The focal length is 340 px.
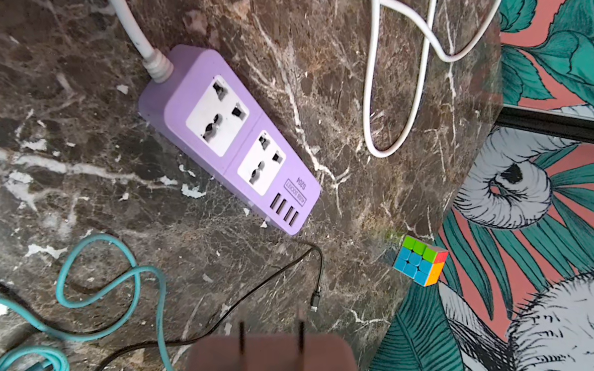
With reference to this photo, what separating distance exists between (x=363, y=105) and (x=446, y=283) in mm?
509

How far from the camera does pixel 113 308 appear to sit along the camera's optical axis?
0.216m

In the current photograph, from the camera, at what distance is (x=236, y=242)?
28.5cm

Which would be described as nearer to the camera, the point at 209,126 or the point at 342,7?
the point at 209,126

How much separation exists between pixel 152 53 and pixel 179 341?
20.8 cm

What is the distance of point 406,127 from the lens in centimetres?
44.6

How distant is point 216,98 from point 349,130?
19.3cm

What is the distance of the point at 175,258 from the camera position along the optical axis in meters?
0.242

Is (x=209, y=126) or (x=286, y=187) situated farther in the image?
(x=286, y=187)

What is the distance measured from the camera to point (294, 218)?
11.17 inches

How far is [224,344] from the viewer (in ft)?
0.250

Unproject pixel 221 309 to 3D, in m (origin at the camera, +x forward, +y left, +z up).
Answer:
(0.294, 0.069, -0.105)

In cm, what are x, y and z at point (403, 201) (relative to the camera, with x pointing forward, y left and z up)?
(52.2, -15.7, -2.4)

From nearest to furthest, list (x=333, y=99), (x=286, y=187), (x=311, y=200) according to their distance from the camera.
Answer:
1. (x=286, y=187)
2. (x=311, y=200)
3. (x=333, y=99)

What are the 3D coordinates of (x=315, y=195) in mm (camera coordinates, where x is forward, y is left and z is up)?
(296, -15, -9)

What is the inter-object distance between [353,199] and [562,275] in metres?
0.489

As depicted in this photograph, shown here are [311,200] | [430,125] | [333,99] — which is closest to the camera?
[311,200]

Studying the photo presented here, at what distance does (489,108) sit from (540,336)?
395mm

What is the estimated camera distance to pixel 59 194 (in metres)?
0.174

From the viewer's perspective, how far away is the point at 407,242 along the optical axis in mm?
567

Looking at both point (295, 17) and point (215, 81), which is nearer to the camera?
point (215, 81)

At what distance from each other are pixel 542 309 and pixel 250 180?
0.652 m

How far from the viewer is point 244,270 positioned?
0.992 ft
